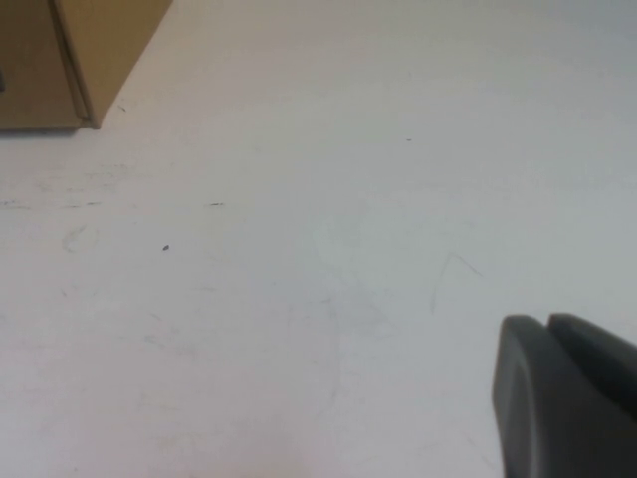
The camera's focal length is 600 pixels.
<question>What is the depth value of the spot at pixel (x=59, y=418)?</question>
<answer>259 millimetres</answer>
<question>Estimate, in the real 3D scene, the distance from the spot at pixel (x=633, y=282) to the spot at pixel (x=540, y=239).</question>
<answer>50 millimetres</answer>
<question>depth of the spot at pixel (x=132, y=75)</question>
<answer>523 millimetres</answer>
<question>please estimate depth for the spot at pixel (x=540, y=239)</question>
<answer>333 millimetres</answer>
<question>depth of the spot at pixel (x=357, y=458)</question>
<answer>238 millimetres</answer>
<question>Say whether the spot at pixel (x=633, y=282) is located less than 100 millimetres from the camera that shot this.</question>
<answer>nope</answer>
